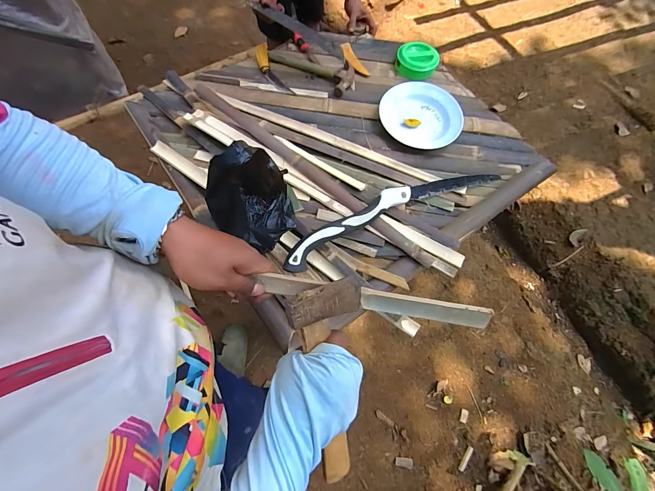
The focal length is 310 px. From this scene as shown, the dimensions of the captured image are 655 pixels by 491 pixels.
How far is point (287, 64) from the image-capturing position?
942 mm

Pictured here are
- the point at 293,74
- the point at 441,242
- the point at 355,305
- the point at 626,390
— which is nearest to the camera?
the point at 355,305

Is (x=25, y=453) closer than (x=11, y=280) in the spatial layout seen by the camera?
Yes

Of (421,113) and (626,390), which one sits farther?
(626,390)

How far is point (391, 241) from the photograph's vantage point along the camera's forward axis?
2.260 feet

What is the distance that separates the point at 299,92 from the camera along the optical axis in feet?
2.92

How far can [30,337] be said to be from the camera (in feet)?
0.57

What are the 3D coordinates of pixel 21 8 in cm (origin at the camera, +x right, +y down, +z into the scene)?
(-134.3, -104.1, 137.4)

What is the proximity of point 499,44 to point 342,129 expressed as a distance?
1.86 m

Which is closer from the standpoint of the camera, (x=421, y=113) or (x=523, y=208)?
(x=421, y=113)

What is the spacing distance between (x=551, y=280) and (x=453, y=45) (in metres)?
1.56

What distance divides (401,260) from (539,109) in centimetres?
180.6

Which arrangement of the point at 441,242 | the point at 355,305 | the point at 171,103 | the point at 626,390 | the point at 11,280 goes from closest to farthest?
1. the point at 11,280
2. the point at 355,305
3. the point at 441,242
4. the point at 171,103
5. the point at 626,390

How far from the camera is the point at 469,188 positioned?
0.79m

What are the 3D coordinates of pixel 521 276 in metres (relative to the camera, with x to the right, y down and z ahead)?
(1.061, 0.169, 1.710)

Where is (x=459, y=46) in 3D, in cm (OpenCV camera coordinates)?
(85.1, -128.3, 202.0)

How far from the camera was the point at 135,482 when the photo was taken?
0.652ft

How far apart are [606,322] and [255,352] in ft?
5.56

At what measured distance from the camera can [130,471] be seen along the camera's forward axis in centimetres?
19.7

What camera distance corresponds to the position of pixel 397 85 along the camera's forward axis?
87.9 cm

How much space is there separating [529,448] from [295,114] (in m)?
1.46

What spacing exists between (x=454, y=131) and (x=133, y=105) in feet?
2.77

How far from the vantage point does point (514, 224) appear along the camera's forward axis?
5.562ft
